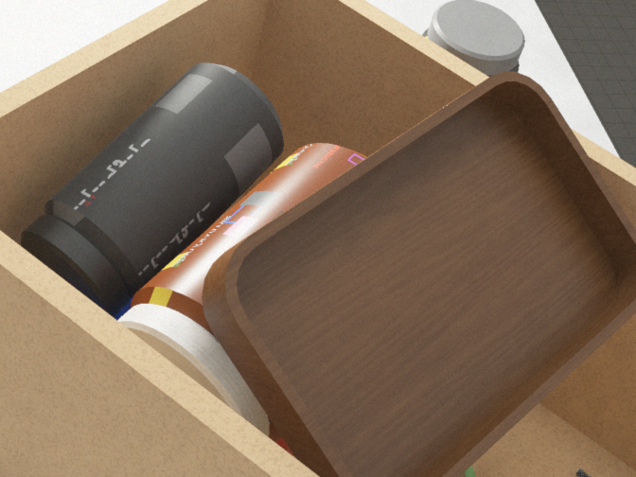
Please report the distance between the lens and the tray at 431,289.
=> 514 mm
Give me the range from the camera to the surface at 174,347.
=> 466 mm
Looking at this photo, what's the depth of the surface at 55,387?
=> 481 mm
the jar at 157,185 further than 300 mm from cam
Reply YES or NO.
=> YES
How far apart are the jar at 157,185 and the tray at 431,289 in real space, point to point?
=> 131 mm
